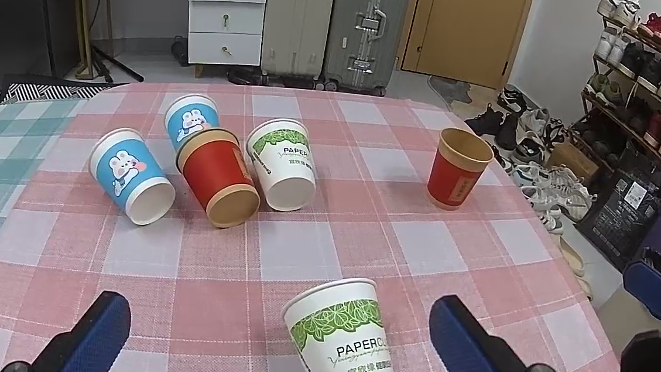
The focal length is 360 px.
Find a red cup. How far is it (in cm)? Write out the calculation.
Location: (212, 165)
Endpoints: (195, 133), (247, 219)
Apparent size = √((247 - 195)² + (219 - 133)²) = 100 px
Physical size ≈ 10.6 cm
Depth = focal length × physical size / apparent size = 360 × 10.6 / 100 = 38.2 cm
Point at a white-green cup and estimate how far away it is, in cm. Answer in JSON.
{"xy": [335, 324], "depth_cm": 22.7}
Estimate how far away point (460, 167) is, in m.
0.385
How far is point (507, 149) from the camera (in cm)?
158.7
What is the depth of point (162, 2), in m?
1.850
